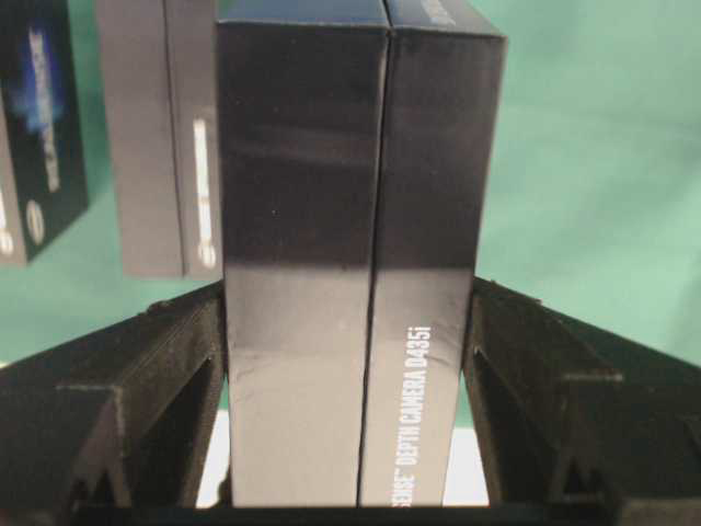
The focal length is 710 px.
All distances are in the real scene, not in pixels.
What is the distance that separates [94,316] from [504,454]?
15.89 inches

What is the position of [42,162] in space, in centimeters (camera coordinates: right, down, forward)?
(-16.1, -5.8, 37.6)

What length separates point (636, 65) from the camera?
39.9cm

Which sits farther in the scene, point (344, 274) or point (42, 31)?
point (42, 31)

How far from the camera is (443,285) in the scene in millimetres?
137

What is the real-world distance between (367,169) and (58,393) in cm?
6.2

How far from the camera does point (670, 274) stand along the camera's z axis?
44.7 centimetres

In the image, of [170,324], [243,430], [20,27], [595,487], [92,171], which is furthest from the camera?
[92,171]

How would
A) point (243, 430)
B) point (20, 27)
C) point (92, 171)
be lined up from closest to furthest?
point (243, 430), point (20, 27), point (92, 171)

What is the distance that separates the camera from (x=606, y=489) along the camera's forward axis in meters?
0.081

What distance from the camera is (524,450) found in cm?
12.1

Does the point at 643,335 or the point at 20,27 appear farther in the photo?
the point at 643,335

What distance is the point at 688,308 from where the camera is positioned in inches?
17.92

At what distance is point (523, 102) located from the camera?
0.410 meters

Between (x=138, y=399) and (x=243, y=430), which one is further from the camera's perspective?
(x=243, y=430)

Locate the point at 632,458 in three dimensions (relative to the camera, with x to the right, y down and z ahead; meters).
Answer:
(0.032, 0.020, 0.079)

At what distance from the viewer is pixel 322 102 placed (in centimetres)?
11.7

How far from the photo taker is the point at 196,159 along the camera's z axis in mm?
338

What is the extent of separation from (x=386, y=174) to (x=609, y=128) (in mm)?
330

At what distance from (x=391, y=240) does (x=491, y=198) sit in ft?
1.032

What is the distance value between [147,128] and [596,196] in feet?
0.864

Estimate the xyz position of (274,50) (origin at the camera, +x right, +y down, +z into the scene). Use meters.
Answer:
(-0.011, -0.035, 0.113)

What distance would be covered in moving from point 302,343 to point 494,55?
65 millimetres
